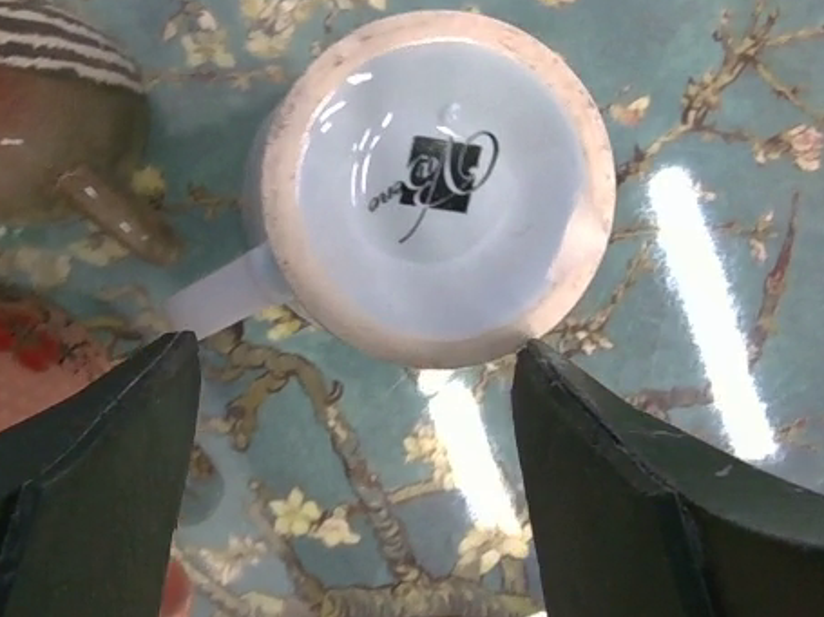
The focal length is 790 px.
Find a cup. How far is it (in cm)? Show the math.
Location: (433, 185)
Edges: (376, 355), (426, 11)
Size in the image = sqrt((426 - 376)^2 + (355 - 11)^2) = 348 px
Physical size: about 6.1 cm
Depth = focal length * physical size / size in the image = 790 * 6.1 / 348 = 13.8 cm
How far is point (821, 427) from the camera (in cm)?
25.4
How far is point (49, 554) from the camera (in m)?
0.079
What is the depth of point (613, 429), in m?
0.099
